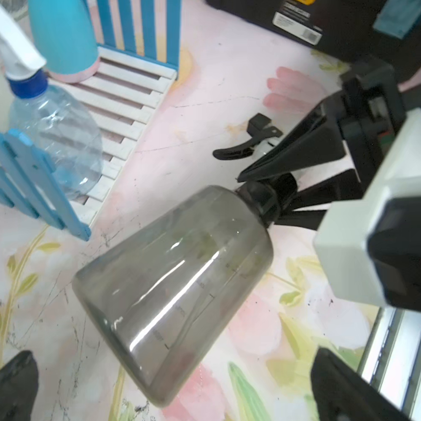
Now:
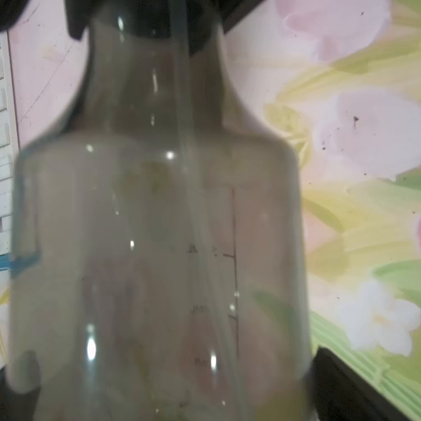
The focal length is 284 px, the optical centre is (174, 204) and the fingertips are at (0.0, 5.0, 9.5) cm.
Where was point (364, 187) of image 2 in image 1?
[321, 341]
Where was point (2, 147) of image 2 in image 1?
[120, 158]
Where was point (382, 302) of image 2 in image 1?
[302, 418]
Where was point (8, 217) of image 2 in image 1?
[97, 201]
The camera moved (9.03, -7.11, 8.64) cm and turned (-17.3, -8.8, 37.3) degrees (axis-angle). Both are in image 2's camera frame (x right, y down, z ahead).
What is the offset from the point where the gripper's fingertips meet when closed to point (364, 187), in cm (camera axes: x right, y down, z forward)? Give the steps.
Same point in image 1: (321, 341)
Lens distortion: small, but non-square pixels can throw off triangulation
Depth ≈ 18.7 cm
Right of the camera = (x − centre x) × depth / focal length = (364 − 174) × 18.7 / 284 = 12.5 cm
Down from the camera = (y − centre y) × depth / focal length = (187 − 204) × 18.7 / 284 = -1.1 cm
Offset = (right, down, depth) − fingertips = (12.5, -1.1, 18.7) − (0.0, 5.0, 9.5) = (12.5, -6.1, 9.2) cm
Is that point where the fingertips would close? no
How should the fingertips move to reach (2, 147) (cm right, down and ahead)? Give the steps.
Same point in image 1: (120, 158)
Lens distortion: small
Without the rotation = (120, 158) rotated by (17.3, 8.8, -37.3) degrees = (113, 104)
Shift in x = 113 − 2 = 111 px
Pixels from centre = 113 − 174 = -61 px
Depth = (focal length × move right − pixels from centre × move ahead) / shift = (284 × 9.03 − (-61) × 8.64) / 111 = (2564.52 − (-527.04)) / 111 = 3091.56 / 111 = 27.9 cm
Right of the camera ≈ -16.9 cm
Down from the camera ≈ -5.2 cm
Offset = (right, down, depth) − fingertips = (-16.9, -5.2, 27.9) − (0.0, 5.0, 9.5) = (-16.9, -10.2, 18.4) cm
Is that point where the fingertips would close? no
